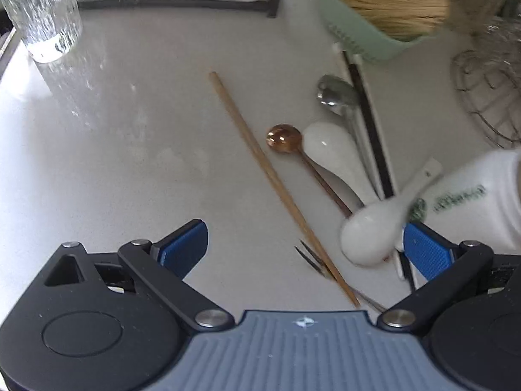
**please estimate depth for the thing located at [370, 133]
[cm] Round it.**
I'd estimate 32 centimetres.

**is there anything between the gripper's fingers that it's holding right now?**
it doesn't seem to be holding anything, as the fingers are open.

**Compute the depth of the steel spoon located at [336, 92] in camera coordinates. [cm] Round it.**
Roughly 33 centimetres from the viewpoint.

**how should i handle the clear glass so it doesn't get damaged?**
grip it gently and keep it upright

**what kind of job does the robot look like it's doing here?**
it looks like it's picking up or sorting utensils on a table, though the exact goal isn't clear.

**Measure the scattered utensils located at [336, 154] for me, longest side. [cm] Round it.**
8 centimetres or so.

